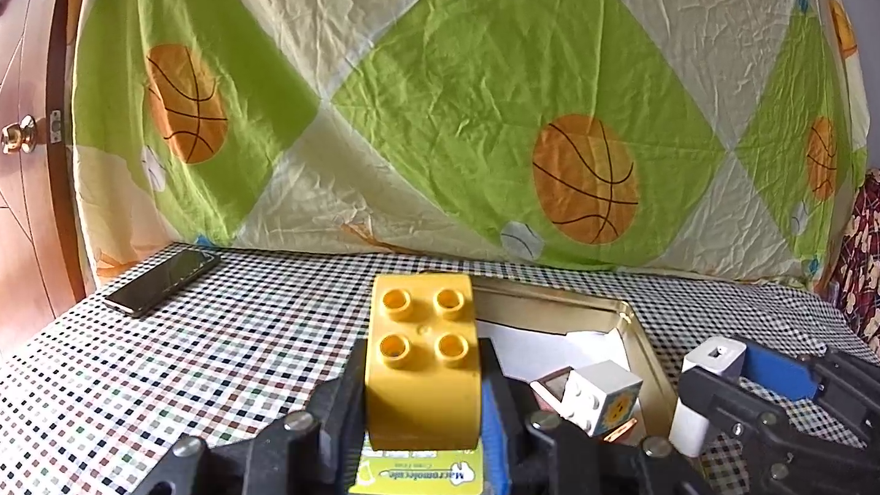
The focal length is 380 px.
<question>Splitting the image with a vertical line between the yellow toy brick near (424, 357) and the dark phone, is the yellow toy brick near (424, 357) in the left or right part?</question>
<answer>right</answer>
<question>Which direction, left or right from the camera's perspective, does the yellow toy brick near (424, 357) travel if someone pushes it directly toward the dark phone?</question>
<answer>left</answer>
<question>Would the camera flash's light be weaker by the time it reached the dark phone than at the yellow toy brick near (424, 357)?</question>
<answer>yes</answer>
